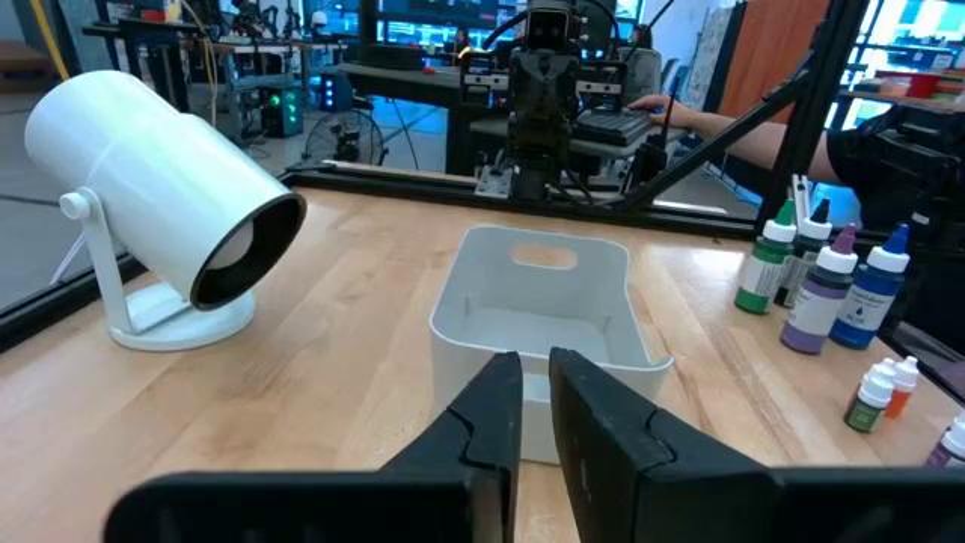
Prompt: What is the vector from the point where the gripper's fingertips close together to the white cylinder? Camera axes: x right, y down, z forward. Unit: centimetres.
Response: (-20.7, -7.6, 20.6)

